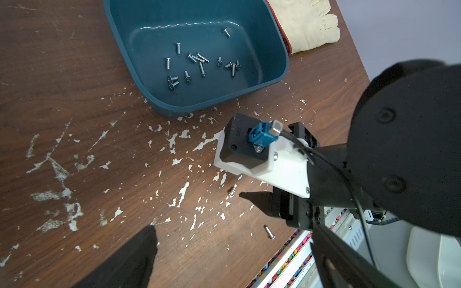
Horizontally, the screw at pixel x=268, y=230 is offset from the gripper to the right.
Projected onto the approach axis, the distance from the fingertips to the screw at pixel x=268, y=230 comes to 12.4 cm.
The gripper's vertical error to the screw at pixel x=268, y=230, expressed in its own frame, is 16.7 cm down.
